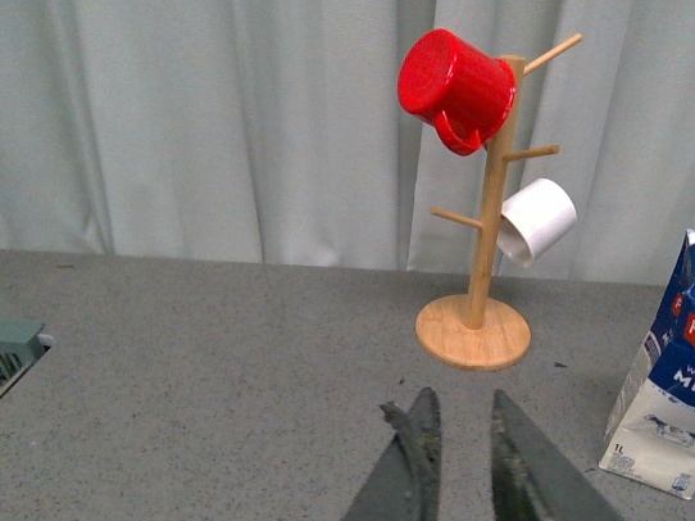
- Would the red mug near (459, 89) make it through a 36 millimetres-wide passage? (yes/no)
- no
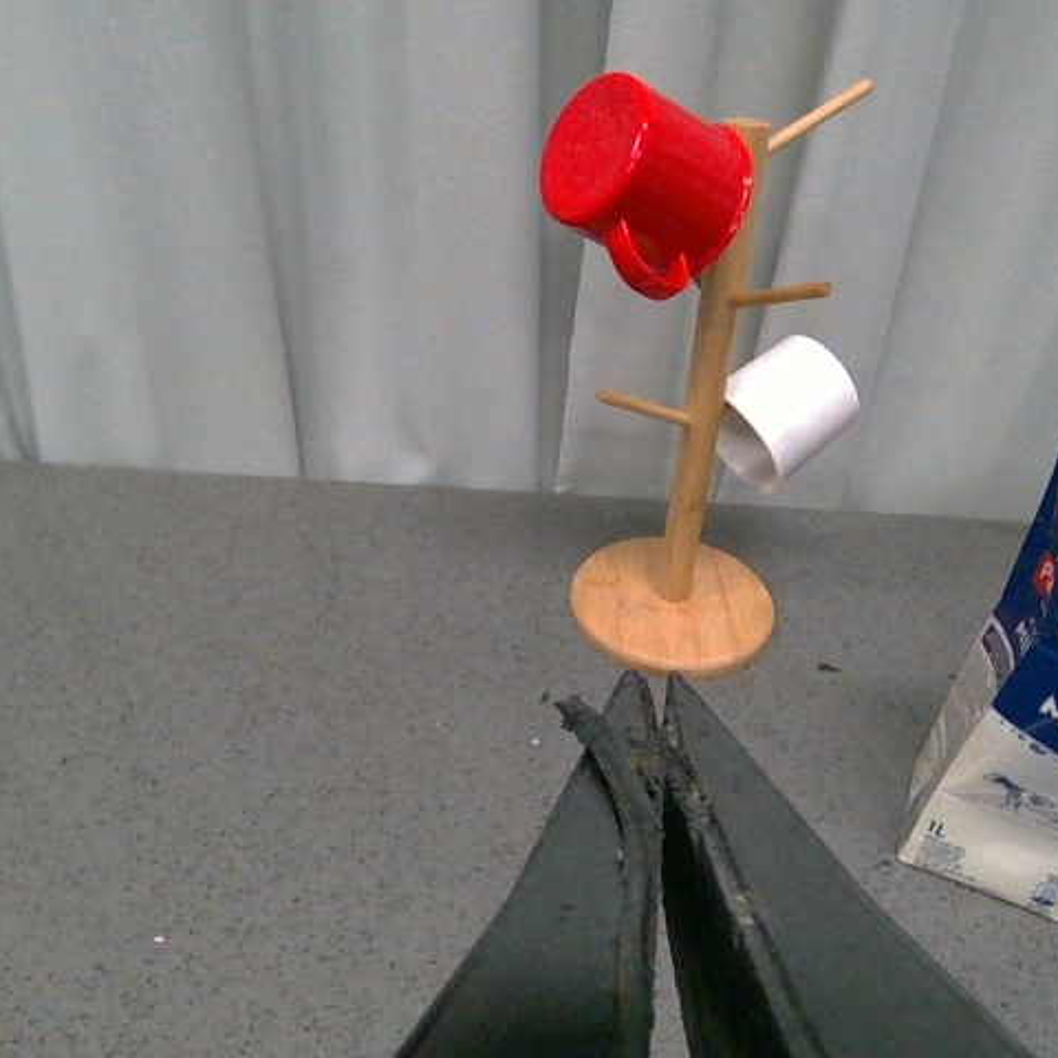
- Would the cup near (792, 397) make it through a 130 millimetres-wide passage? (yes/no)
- yes
